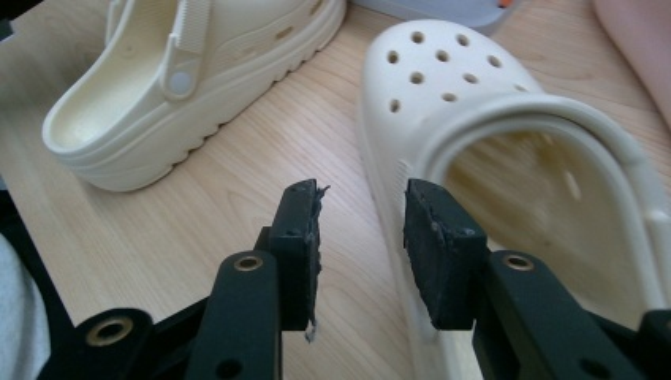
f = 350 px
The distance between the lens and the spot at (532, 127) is 12.5 cm.
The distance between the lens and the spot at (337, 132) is 25.3 cm.
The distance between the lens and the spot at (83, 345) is 5.4 cm.
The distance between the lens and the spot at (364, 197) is 22.3 cm.
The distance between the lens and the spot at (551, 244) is 17.7 cm.
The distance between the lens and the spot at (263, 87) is 28.0 cm.
